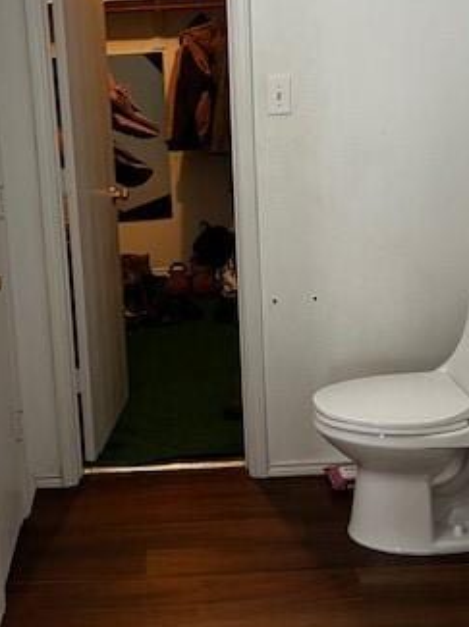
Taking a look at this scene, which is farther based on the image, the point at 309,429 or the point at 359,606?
the point at 309,429

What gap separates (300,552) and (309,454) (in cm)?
52

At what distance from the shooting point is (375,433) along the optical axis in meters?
2.71

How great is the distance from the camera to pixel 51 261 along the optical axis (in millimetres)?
3069

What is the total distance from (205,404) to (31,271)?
1.17 m

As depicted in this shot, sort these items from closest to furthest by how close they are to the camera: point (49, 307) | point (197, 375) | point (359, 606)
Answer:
1. point (359, 606)
2. point (49, 307)
3. point (197, 375)

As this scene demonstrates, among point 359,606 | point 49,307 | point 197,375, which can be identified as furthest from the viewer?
point 197,375

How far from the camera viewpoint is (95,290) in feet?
11.1

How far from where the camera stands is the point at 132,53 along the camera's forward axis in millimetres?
4990

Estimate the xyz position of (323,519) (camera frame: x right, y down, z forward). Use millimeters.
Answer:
(286, 666, 3074)

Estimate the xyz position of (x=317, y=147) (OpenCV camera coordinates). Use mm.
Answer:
(282, -563, 3021)

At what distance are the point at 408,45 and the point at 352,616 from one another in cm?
176

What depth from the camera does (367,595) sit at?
2.69m

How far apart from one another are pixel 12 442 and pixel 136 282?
2346 millimetres

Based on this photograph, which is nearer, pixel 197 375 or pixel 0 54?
pixel 0 54

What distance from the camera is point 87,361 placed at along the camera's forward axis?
329 centimetres

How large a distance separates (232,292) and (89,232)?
6.51ft

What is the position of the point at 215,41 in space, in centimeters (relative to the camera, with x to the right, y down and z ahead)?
(-10, -153, 492)

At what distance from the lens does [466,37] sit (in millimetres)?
2949

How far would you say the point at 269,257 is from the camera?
312 cm

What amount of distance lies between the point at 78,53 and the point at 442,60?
1.29m

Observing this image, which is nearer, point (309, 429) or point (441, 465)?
point (441, 465)

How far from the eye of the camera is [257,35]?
2.89m
